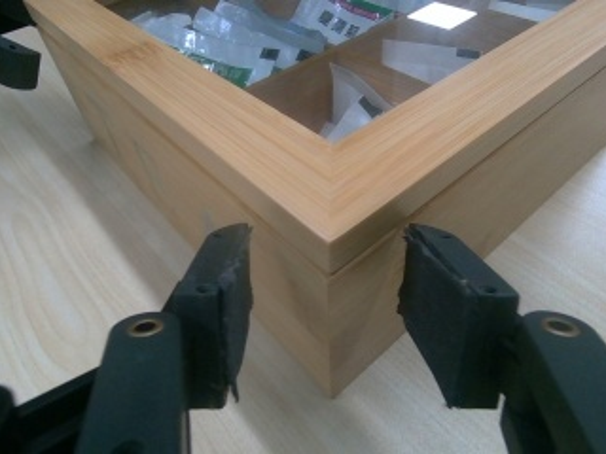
**Question:** Give me the range from the camera to point 154,118.
(A) 7 cm
(B) 12 cm
**Answer:** (B)

**Question:** Given point 514,161 and point 326,256, return the one farther from the camera.
(A) point 514,161
(B) point 326,256
**Answer:** (A)

**Question:** i need the depth for point 555,122
(A) 9 cm
(B) 13 cm
(C) 21 cm
**Answer:** (B)

**Question:** between point 597,252 and point 559,131 which is further from camera
(A) point 597,252
(B) point 559,131
**Answer:** (A)

**Question:** Camera-to-point 536,428 range?
(A) 4 cm
(B) 3 cm
(C) 2 cm
(D) 6 cm
**Answer:** (D)

**Question:** What's the spatial distance between point 536,428 and point 555,122?
(A) 11 cm
(B) 2 cm
(C) 5 cm
(D) 1 cm
**Answer:** (A)

